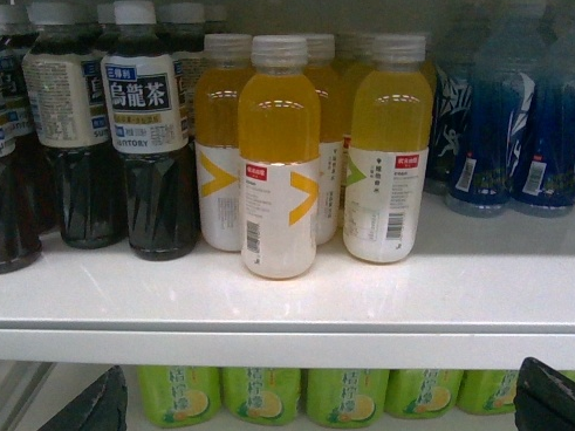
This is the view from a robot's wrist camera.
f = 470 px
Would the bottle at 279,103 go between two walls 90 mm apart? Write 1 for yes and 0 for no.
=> 1
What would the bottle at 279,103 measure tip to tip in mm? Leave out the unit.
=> 179
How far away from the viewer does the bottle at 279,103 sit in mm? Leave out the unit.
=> 330
